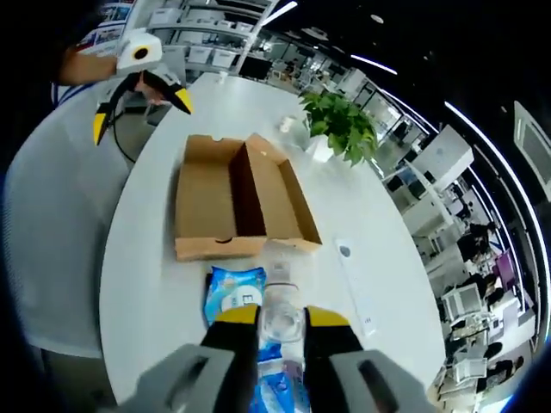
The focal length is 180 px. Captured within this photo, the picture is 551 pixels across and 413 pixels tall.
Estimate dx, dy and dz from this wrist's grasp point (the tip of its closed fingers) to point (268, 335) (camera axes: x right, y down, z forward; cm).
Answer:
(-2.0, 1.3, -3.5)

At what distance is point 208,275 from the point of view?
1.009 feet

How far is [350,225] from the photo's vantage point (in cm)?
58.7

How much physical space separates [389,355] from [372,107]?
22.329 feet

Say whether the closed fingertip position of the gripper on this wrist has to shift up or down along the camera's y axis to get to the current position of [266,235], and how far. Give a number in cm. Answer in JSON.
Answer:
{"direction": "up", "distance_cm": 3.2}

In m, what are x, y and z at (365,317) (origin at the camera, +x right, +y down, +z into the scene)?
(0.221, 0.260, 0.401)

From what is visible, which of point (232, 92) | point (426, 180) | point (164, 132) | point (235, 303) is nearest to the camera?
point (235, 303)

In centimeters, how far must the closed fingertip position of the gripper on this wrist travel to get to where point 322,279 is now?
31.2

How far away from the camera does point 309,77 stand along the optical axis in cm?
469.5

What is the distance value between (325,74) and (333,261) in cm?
698.7

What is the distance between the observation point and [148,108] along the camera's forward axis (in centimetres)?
80.7

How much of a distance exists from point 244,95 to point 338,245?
101.6 centimetres

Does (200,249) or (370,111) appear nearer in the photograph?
(200,249)

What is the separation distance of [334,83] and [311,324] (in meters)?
7.043

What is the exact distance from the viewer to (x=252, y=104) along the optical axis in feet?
2.813

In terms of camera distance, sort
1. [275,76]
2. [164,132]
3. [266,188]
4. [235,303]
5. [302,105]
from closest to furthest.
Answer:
1. [235,303]
2. [266,188]
3. [164,132]
4. [302,105]
5. [275,76]

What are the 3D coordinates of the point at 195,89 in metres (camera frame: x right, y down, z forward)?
(-0.504, -0.759, 0.740)

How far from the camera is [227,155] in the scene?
0.456 metres

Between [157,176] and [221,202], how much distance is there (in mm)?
186

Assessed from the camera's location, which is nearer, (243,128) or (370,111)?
(243,128)

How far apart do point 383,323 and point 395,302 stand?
0.366ft

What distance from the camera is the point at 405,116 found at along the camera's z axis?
4.276m

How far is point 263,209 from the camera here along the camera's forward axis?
341 mm

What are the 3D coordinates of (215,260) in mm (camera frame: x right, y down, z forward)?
(-129, 75, 326)

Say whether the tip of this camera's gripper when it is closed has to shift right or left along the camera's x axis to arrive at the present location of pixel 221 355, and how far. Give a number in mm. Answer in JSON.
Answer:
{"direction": "left", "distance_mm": 34}

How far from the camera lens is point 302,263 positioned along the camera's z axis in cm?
41.6

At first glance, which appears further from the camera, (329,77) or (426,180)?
(329,77)
